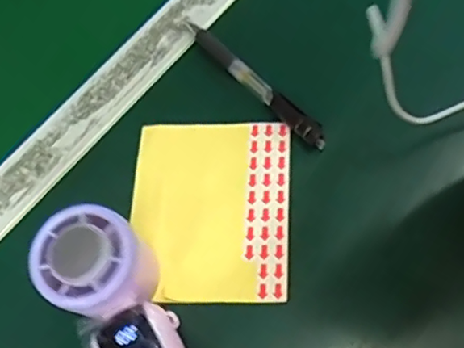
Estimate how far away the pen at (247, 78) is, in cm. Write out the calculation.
Edge pixels: (187, 23), (324, 140)
True size across the view ≈ 12.2 cm
Size in the image = √((324 - 187)² + (140 - 23)²) = 180 px
Focal length ≈ 570 px
Distance = focal length · true size / size in the image = 570 · 12.2 / 180 = 38.6 cm
